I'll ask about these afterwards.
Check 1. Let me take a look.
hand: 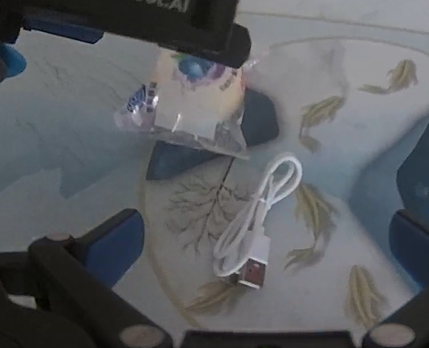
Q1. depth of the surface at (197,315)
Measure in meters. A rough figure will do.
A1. 0.19

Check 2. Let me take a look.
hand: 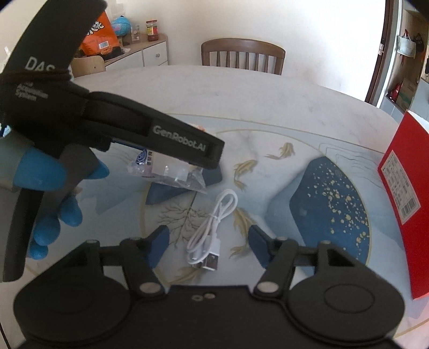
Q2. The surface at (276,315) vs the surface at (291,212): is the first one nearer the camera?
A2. yes

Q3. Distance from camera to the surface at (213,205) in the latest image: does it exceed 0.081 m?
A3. yes

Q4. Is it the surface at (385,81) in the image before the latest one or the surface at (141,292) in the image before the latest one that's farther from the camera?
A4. surface at (385,81) in the image before the latest one

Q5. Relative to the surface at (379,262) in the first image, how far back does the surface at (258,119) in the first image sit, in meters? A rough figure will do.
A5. 0.07

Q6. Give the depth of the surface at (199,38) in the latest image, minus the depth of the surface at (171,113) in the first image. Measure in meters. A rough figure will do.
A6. 0.72

